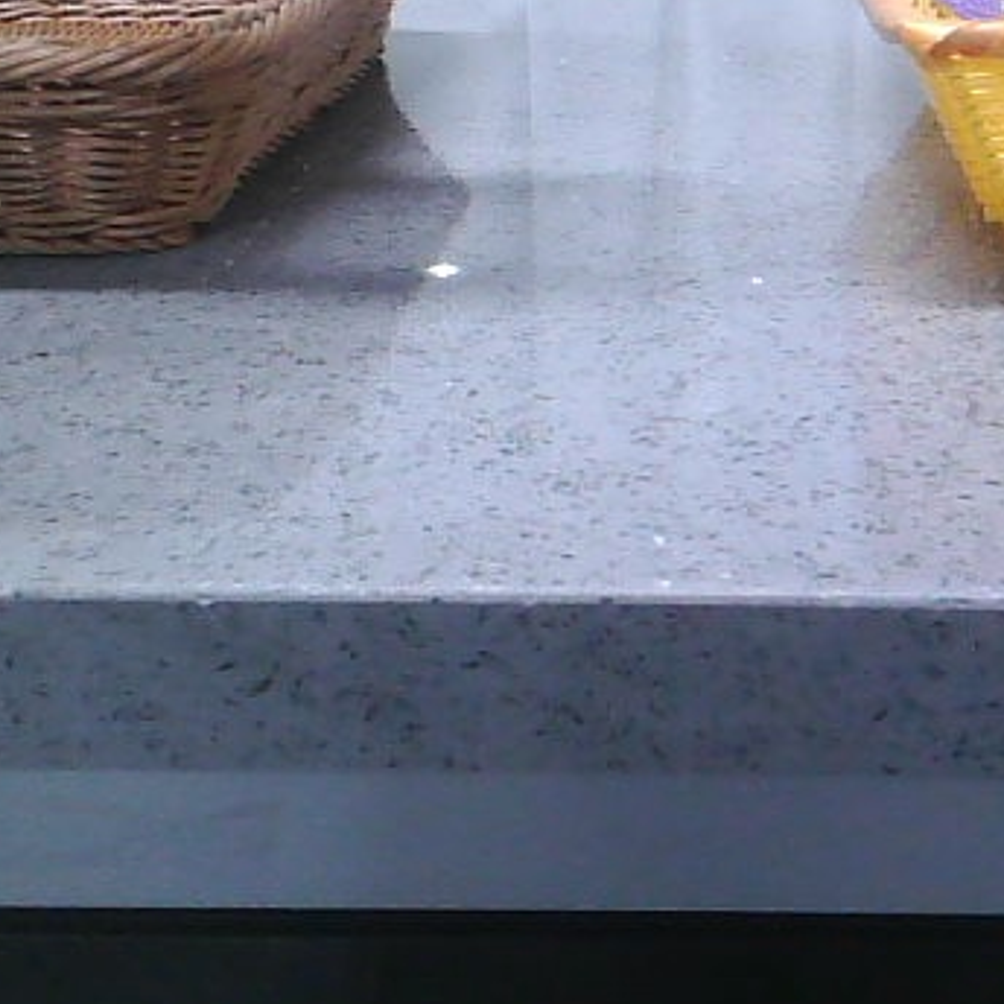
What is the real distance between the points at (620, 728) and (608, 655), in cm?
1.6
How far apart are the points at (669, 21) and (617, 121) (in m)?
0.066
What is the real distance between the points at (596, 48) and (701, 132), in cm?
8.2
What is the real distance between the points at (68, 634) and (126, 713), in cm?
1.9
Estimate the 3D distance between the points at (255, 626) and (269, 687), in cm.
1.3
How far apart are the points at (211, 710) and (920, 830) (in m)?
0.142
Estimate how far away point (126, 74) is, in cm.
35.2
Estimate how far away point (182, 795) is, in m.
0.293
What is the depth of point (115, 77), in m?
0.352
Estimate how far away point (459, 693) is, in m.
0.259
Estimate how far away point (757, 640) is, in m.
0.254
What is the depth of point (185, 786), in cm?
29.3
